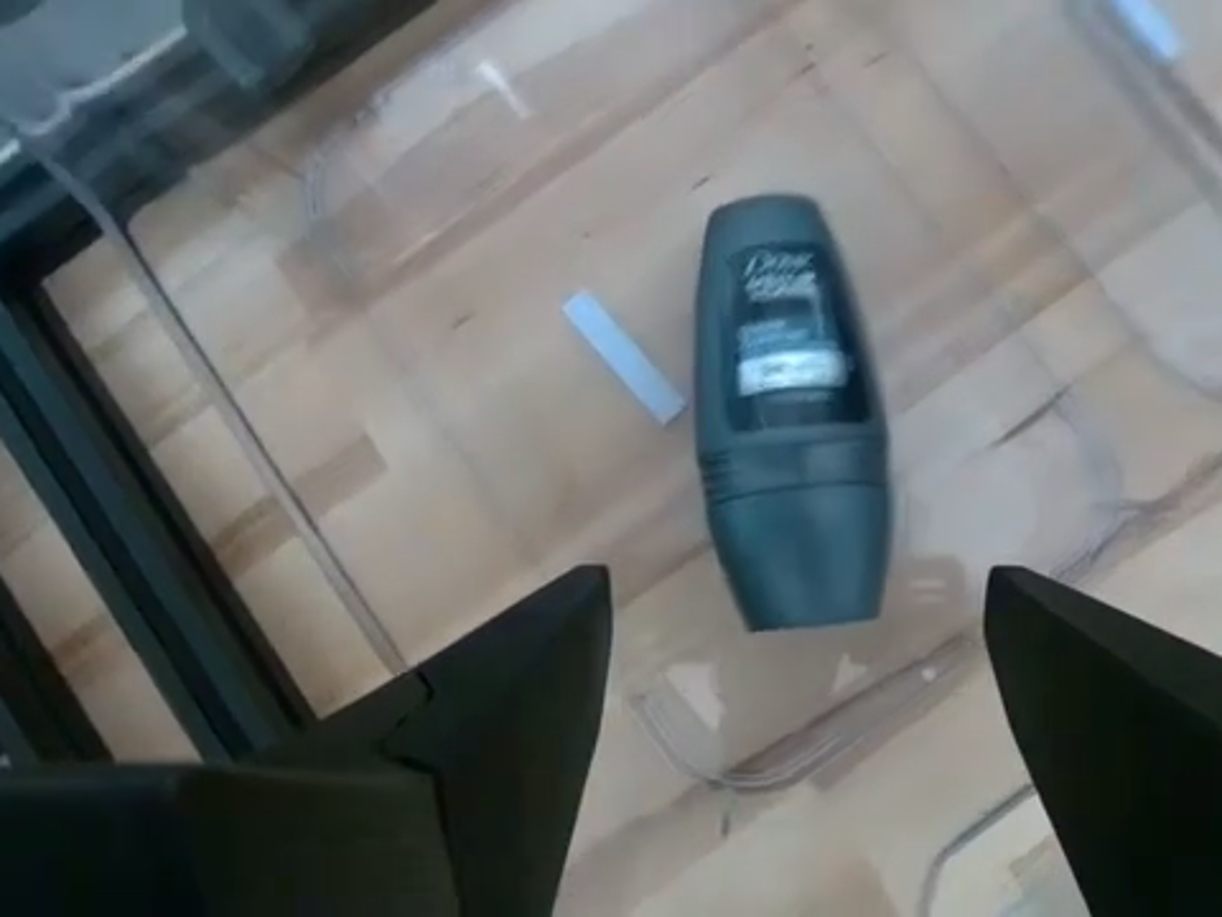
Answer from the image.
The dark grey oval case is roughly 4.4 cm across.
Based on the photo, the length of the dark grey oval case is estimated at 10.8 cm.
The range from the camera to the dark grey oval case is 18.6 cm.
